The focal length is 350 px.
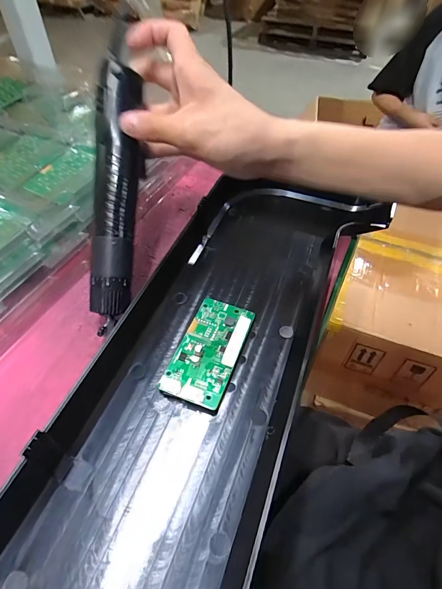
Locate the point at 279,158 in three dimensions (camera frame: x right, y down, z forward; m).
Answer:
(0.045, -0.103, 0.266)

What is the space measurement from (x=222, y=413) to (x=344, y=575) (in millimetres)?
228

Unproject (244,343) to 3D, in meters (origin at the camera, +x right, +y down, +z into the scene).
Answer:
(0.020, 0.041, 0.294)

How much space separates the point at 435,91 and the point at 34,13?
1.099 m

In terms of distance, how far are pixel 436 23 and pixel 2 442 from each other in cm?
130.7

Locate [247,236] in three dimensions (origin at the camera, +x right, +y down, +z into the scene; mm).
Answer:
(29, -63, 381)

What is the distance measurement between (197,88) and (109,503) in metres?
0.282

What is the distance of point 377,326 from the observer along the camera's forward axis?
616 mm

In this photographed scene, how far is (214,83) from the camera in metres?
0.245

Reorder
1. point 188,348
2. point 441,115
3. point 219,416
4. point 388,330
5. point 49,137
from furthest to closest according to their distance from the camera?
1. point 441,115
2. point 388,330
3. point 49,137
4. point 188,348
5. point 219,416

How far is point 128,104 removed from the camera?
0.273m

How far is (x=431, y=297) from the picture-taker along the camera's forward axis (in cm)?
67.5

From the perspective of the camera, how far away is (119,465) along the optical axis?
23.4 cm

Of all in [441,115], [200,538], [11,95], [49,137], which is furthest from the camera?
[441,115]

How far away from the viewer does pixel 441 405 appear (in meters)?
0.664

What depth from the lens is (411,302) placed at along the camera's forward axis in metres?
0.661

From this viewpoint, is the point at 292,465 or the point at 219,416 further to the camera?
the point at 292,465

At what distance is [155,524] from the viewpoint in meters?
0.214

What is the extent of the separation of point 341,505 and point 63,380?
30.2cm

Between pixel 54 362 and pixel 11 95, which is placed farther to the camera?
pixel 11 95

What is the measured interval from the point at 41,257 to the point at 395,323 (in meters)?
0.574

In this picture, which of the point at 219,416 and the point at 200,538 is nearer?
the point at 200,538

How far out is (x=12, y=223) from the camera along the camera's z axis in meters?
0.315
